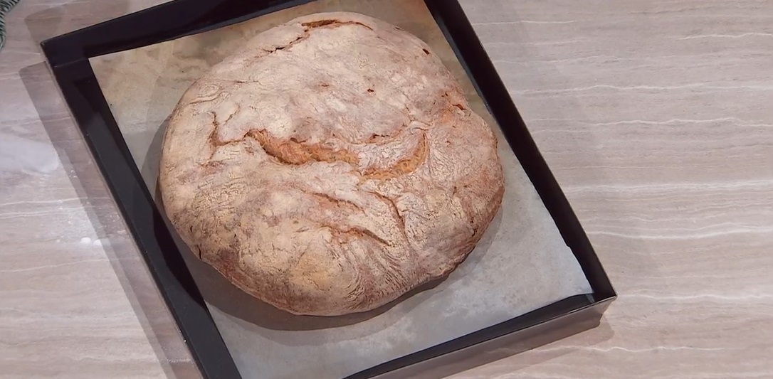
### What is the depth value of the round rustic bread at pixel <331, 166>, in centimetres? Roughly is fine. Answer in a sentence.
The depth of the round rustic bread at pixel <331, 166> is 92 centimetres.

### How broad is the round rustic bread at pixel <331, 166>, in centimetres? Roughly is fine. Answer in a sentence.
The estimated width of the round rustic bread at pixel <331, 166> is 28 centimetres.

